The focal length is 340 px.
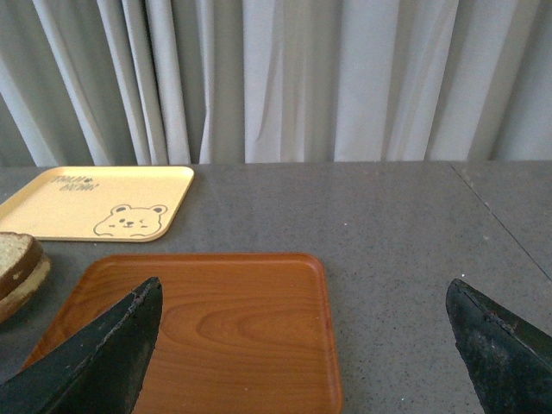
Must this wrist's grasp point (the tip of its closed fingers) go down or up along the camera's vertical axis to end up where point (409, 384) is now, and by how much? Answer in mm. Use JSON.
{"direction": "down", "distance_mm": 142}

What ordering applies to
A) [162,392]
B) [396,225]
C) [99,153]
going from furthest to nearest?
[99,153] > [396,225] > [162,392]

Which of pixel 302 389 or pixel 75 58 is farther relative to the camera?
pixel 75 58

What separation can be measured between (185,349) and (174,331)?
28 mm

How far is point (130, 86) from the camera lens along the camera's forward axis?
626 mm

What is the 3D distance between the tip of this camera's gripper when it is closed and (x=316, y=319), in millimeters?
302

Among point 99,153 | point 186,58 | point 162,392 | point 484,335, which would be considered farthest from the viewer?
point 99,153

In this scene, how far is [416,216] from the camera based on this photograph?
54.9cm

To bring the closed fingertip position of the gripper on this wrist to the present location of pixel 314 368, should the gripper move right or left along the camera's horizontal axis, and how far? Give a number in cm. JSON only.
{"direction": "right", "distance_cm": 2.9}

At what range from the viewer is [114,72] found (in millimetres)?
636

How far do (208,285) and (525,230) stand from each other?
1.556ft

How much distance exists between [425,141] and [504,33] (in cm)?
20.7

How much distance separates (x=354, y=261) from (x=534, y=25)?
0.53 m

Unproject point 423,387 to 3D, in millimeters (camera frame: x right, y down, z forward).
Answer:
(139, 167, 321)

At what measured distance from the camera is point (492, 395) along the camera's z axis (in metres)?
0.08

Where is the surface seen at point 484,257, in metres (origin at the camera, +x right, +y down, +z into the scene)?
(0.284, 0.063, 0.466)

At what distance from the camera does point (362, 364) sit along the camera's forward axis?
1.119 feet

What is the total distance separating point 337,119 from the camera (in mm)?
660

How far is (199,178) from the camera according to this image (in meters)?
0.67

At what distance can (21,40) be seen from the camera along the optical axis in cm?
61.3

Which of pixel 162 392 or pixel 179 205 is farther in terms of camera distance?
pixel 179 205

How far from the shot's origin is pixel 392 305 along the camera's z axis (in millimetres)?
401

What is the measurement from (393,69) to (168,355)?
21.68 inches

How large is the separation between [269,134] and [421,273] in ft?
1.25

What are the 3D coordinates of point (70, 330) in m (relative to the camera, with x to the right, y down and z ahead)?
(-0.229, 0.133, 0.378)

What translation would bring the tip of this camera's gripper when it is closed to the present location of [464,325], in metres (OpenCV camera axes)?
(0.042, 0.008, -0.010)

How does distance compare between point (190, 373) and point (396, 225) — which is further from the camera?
point (396, 225)
